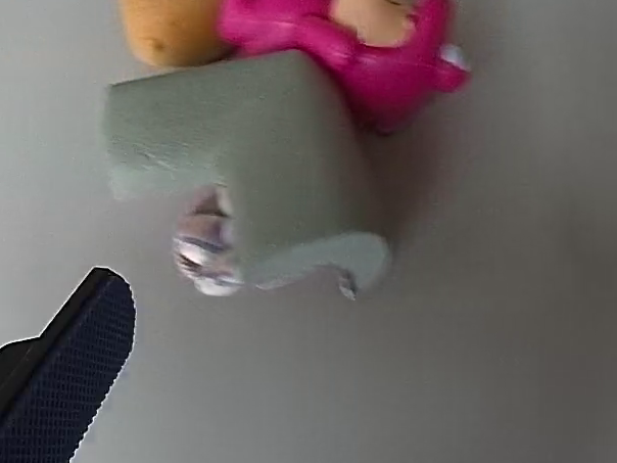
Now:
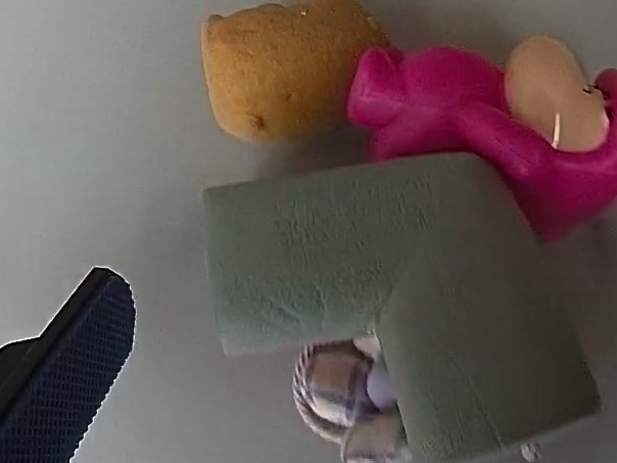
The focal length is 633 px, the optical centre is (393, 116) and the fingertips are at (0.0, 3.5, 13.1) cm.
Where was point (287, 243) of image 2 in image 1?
[160, 114]
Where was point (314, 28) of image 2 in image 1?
out of view
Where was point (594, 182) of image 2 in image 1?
[400, 71]
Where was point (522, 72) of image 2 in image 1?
out of view
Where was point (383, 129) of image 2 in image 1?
[243, 41]
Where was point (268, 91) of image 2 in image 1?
[162, 20]
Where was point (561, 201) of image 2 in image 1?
[375, 88]
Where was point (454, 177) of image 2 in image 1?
[282, 65]
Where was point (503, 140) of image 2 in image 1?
[322, 39]
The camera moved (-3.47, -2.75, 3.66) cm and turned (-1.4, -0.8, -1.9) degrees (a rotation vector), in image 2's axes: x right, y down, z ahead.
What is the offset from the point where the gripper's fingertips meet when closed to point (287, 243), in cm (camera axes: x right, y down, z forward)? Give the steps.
Match in image 1: (160, 114)
Lens distortion: small
Without the rotation = (160, 114) rotated by (1.4, 0.8, 1.9) degrees = (170, 91)
Disparity in y = 91 - 243 = -152 px
Pixels from centre = 91 - 116 = -25 px
Depth = (focal length · move down - pixels from centre · move ahead) / disparity = (633 · (-2.75) - (-25) · 3.66) / (-152) = (-1740.75 - (-91.5)) / (-152) = -1649.25 / (-152) = 10.9 cm
Right of the camera = (x - centre x) · depth / focal length = (287 - 393) · 10.9 / 633 = -1.8 cm
Down from the camera = (y - centre y) · depth / focal length = (243 - 116) · 10.9 / 633 = 2.2 cm
Offset = (right, down, depth) - fingertips = (-1.8, 2.2, 10.9) - (0.0, 3.5, 13.1) = (-1.8, -1.3, -2.2) cm
Would the fingertips close on that exact spot? maybe
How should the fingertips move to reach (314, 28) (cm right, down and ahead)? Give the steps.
Match in image 1: out of view, so can't triangulate
Estimated depth ≈ 13.9 cm
Right of the camera = (x - centre x) · depth / focal length = (314 - 393) · 13.9 / 633 = -1.7 cm
Down from the camera = (y - centre y) · depth / focal length = (28 - 116) · 13.9 / 633 = -1.9 cm
Offset = (right, down, depth) - fingertips = (-1.7, -1.9, 13.9) - (0.0, 3.5, 13.1) = (-1.7, -5.4, 0.8) cm
Would the fingertips close on that exact spot? no
